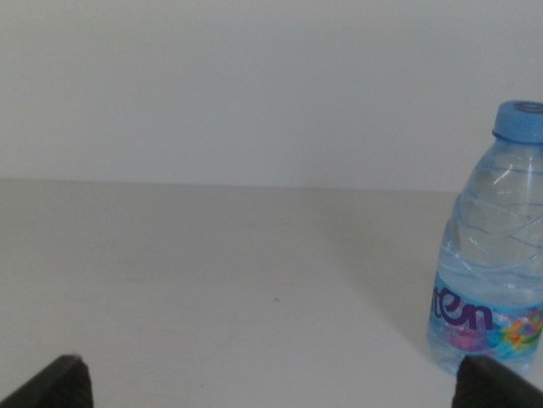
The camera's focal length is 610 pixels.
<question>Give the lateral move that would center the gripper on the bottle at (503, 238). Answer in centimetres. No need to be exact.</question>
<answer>13 centimetres to the right</answer>
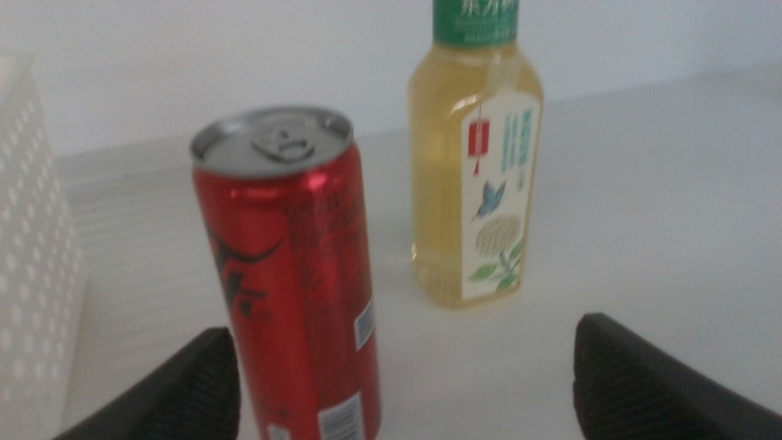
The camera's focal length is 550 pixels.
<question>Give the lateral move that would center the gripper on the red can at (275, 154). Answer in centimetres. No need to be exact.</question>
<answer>4 centimetres to the left</answer>
